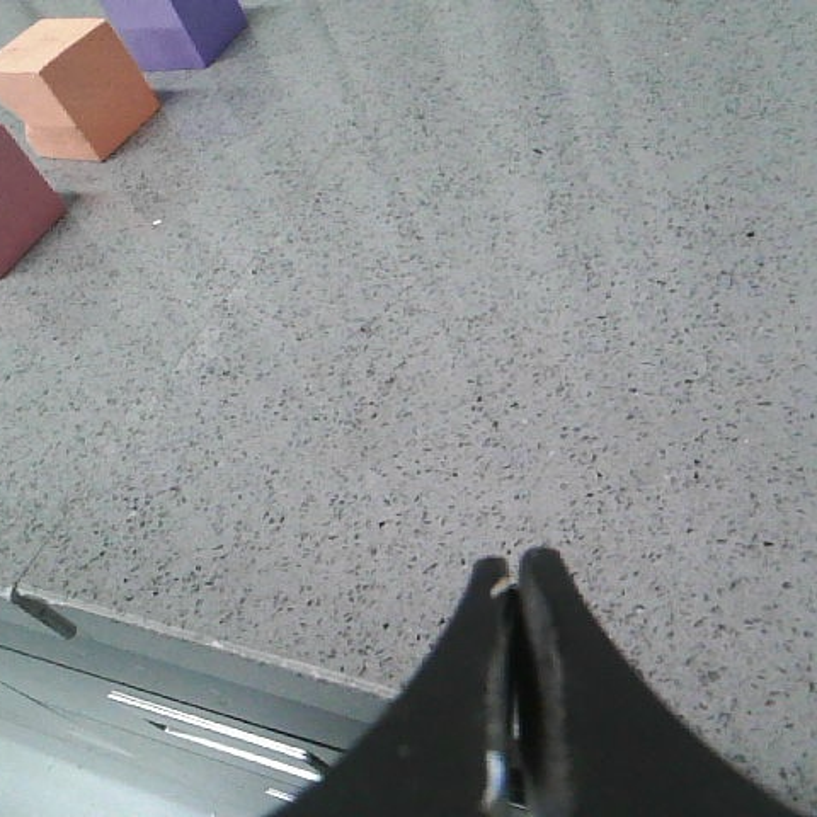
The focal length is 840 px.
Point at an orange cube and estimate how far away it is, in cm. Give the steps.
Position in the image: (67, 75)
Opposite edges: (26, 125), (125, 47)
Size in pixels = √((125 − 26)² + (125 − 47)²) = 126 px
Actual size ≈ 7.6 cm
Distance = focal length × actual size ÷ size in pixels = 840 × 7.6 ÷ 126 = 50.7 cm
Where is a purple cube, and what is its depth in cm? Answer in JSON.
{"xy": [169, 34], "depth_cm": 56.6}
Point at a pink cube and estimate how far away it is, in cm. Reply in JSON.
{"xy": [17, 205], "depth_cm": 46.1}
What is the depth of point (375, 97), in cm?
49.6
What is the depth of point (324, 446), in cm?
32.9
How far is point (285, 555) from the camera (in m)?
0.300
